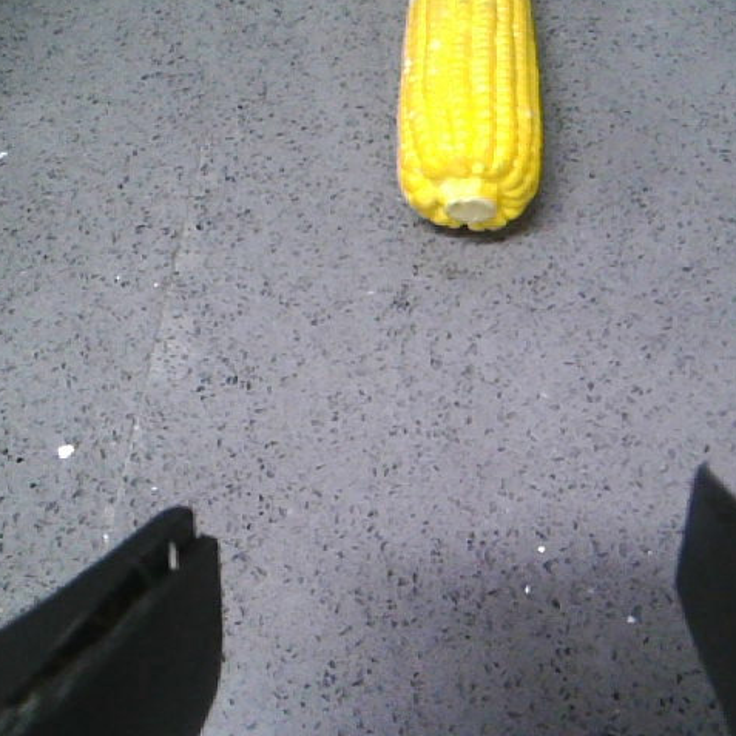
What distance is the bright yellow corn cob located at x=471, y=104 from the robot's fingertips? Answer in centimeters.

18.3 centimeters.

